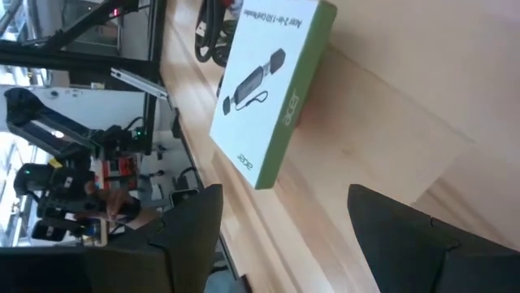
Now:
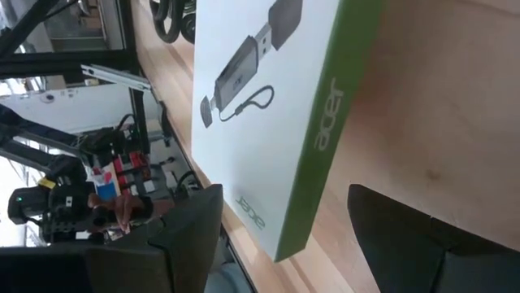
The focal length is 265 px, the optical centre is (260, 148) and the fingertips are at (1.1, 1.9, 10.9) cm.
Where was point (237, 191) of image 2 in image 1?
[240, 149]
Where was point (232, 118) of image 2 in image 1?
[243, 108]
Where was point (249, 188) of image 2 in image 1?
[247, 145]
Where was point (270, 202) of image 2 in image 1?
[256, 152]
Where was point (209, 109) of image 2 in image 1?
[229, 103]
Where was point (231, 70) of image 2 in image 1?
[247, 81]
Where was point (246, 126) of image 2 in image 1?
[250, 113]
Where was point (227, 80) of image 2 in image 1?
[243, 87]
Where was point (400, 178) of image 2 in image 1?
[329, 154]
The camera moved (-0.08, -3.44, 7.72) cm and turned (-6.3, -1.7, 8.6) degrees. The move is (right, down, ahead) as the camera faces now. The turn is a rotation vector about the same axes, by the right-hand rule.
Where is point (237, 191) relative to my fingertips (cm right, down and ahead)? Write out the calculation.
Match in image 1: (240, 149)
Lens distortion: small
Corrected for the turn = (240, 149) rotated by (6.3, 1.7, -8.6) degrees = (246, 122)
Parallax in y = 122 - 191 = -69 px
Pixels from centre = 122 - 148 = -26 px
Depth = (focal length * move down - pixels from centre * move ahead) / parallax = (265 * (-3.44) - (-26) * 7.72) / (-69) = (-911.6 - (-200.72)) / (-69) = -710.88 / (-69) = 10.3 cm
Right of the camera = (x - centre x) * depth / focal length = (237 - 260) * 10.3 / 265 = -0.9 cm
Down from the camera = (y - centre y) * depth / focal length = (191 - 148) * 10.3 / 265 = 1.7 cm
Offset = (right, down, depth) - fingertips = (-0.9, 1.7, 10.3) - (1.1, 1.9, 10.9) = (-2.0, -0.2, -0.6) cm
Would the fingertips close on that exact spot? yes
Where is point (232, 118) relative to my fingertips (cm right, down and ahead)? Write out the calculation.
Match in image 1: (243, 108)
Lens distortion: small
Corrected for the turn = (243, 108) rotated by (6.3, 1.7, -8.6) degrees = (242, 80)
Parallax in y = 80 - 118 = -38 px
Pixels from centre = 80 - 148 = -68 px
Depth = (focal length * move down - pixels from centre * move ahead) / parallax = (265 * (-3.44) - (-68) * 7.72) / (-38) = (-911.6 - (-524.96)) / (-38) = -386.64 / (-38) = 10.2 cm
Right of the camera = (x - centre x) * depth / focal length = (232 - 260) * 10.2 / 265 = -1.1 cm
Down from the camera = (y - centre y) * depth / focal length = (118 - 148) * 10.2 / 265 = -1.2 cm
Offset = (right, down, depth) - fingertips = (-1.1, -1.2, 10.2) - (1.1, 1.9, 10.9) = (-2.2, -3.1, -0.7) cm
Would the fingertips close on that exact spot? no
